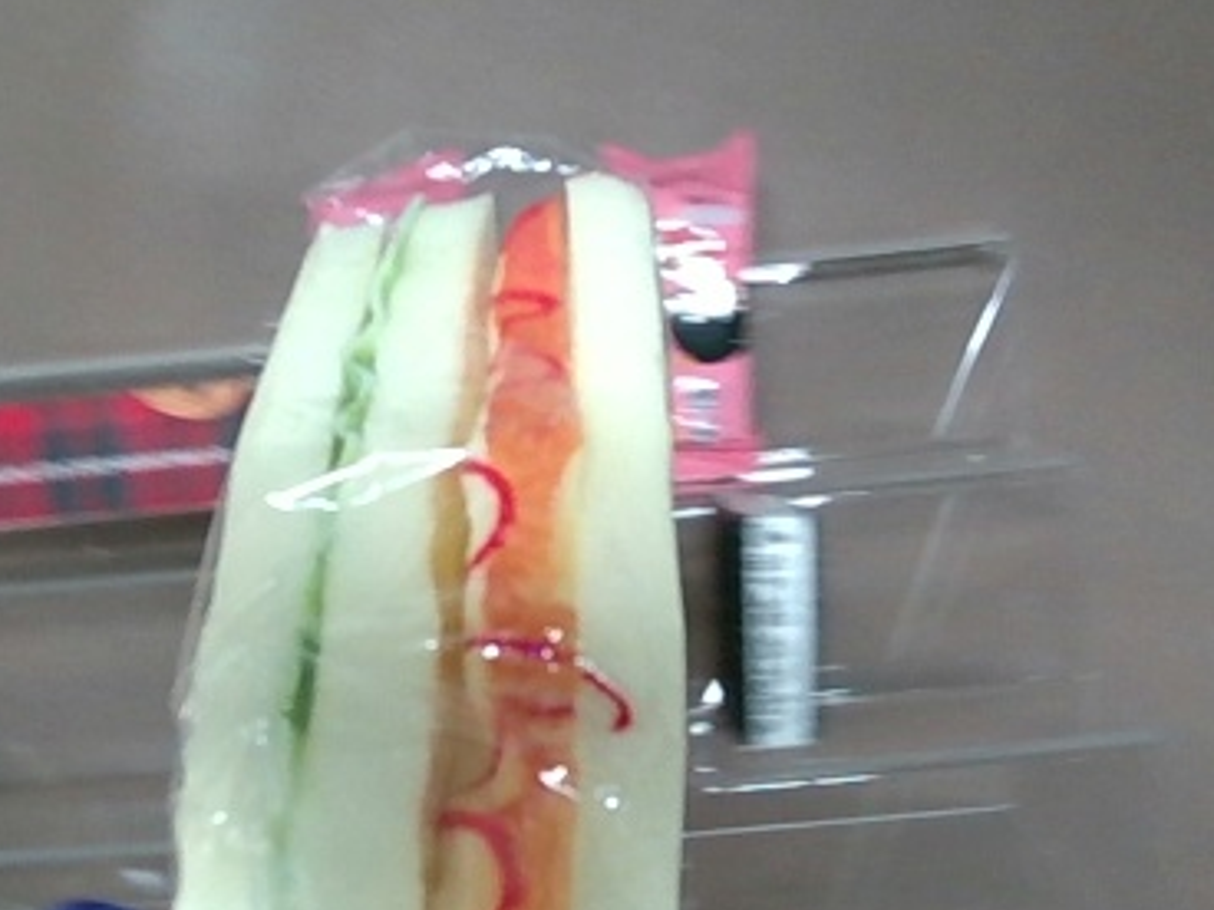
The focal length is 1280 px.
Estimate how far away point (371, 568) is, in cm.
12.9
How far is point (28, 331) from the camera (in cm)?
53.0
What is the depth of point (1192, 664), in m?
0.524
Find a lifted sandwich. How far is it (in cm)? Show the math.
Pixel: (430, 727)
Edge pixels: (180, 744), (685, 752)
Size in pixels = √((685 - 180)² + (752 - 744)²) = 505 px
Actual size ≈ 4.8 cm
Depth = focal length · actual size / size in pixels = 1280 · 4.8 / 505 = 12.2 cm
